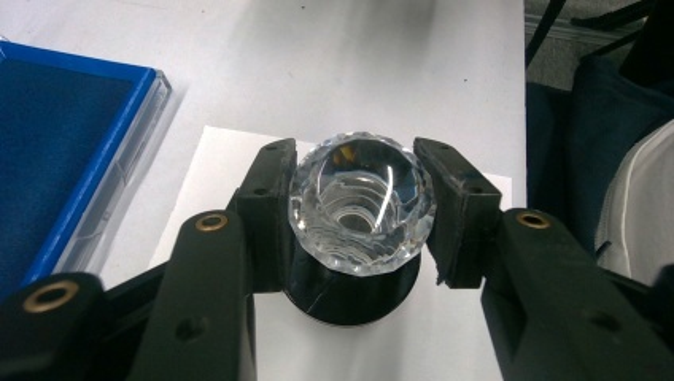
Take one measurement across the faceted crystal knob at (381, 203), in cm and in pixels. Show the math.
Physical size: about 3.5 cm
Endpoints: (290, 203), (434, 203)
Size in the image = 434 - 290 = 144 px
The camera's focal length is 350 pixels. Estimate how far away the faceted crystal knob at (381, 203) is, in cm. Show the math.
Distance = focal length * physical size / size in the image = 350 * 3.5 / 144 = 8.5 cm
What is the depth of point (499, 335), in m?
0.07
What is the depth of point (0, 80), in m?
0.16
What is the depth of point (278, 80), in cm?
18.2
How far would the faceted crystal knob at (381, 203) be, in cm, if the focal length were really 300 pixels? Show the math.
Distance = focal length * physical size / size in the image = 300 * 3.5 / 144 = 7.3 cm
